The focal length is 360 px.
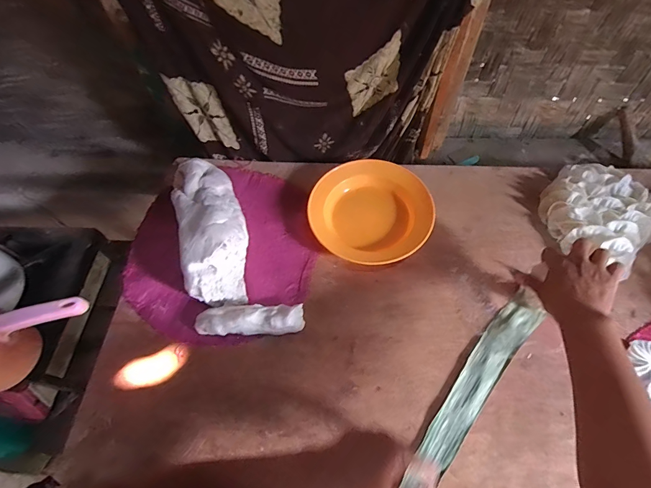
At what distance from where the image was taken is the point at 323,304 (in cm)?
59.1

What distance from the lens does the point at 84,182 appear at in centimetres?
94.7

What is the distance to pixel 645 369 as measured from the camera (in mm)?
515

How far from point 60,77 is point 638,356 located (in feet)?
4.022

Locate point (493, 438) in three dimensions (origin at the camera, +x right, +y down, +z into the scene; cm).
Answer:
(23.1, 26.8, 49.4)

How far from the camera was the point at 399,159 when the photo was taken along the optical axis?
0.730 metres

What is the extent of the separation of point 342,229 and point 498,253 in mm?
274

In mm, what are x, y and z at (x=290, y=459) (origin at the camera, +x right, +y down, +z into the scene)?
(-39, 240, 400)

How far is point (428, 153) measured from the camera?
32.32 inches

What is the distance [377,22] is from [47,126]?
907 millimetres

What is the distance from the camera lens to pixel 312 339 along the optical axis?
56.6 cm

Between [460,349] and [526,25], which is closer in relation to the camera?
[460,349]

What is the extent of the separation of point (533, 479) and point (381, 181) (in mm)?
499

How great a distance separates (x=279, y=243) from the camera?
650 mm

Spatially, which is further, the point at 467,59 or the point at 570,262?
the point at 467,59

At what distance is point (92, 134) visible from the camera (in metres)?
1.003

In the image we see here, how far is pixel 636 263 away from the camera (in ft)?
1.997

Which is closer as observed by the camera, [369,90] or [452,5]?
[452,5]

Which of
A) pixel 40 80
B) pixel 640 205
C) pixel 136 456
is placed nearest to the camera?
pixel 136 456

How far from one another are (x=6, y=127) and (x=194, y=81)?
2.341 ft

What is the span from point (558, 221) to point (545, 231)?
28 mm

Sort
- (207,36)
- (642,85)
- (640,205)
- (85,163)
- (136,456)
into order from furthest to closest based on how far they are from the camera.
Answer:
(85,163), (642,85), (640,205), (207,36), (136,456)

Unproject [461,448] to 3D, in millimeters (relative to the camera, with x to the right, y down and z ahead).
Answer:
(183, 277, 484)
